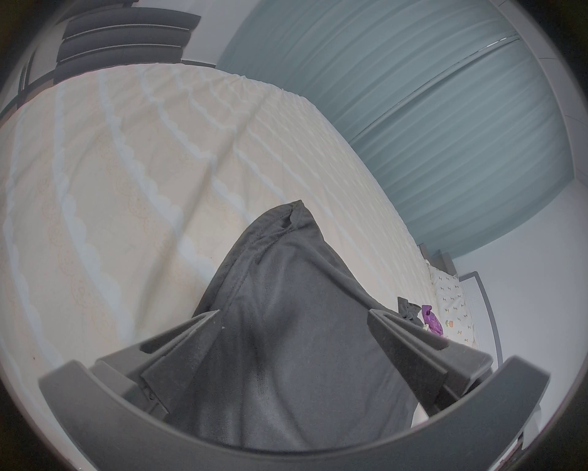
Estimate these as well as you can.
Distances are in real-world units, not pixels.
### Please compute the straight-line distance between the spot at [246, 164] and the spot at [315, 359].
About 26.8 cm.

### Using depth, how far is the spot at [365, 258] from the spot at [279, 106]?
About 53.1 cm.

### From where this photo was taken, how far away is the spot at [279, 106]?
About 43.7 cm.

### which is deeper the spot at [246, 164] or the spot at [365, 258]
The spot at [365, 258].

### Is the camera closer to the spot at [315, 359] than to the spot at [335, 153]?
Yes.

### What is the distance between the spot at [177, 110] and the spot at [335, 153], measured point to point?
About 54.1 cm.

